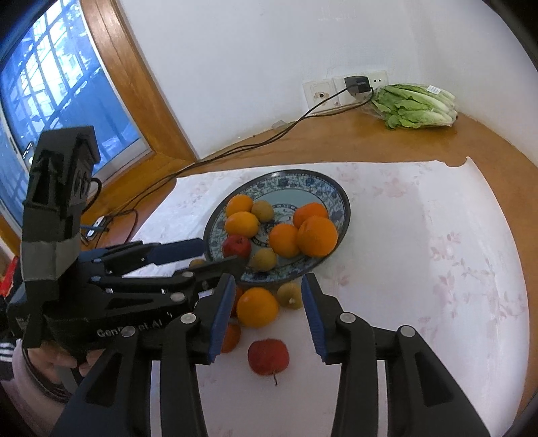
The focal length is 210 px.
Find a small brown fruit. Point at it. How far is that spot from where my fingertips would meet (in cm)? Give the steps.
Where the fingertips would meet: at (271, 282), depth: about 12.9 cm
Small brown fruit: at (290, 295), depth: about 16.2 cm
Ahead = object depth - fingertip depth = 16.2 - 12.9 = 3.3 cm
Right of the fingertips: about 1.6 cm
Down from the fingertips: about 2.0 cm
Total distance = sqrt(ahead^2 + right^2 + down^2) = sqrt(3.3^2 + 1.6^2 + 2.0^2) = 4.2 cm
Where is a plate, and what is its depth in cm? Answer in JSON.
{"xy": [338, 193], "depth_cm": 22.9}
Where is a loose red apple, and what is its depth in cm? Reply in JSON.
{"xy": [268, 356], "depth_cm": 12.7}
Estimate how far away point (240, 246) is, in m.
0.204
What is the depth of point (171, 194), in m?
0.418
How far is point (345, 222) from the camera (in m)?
0.196
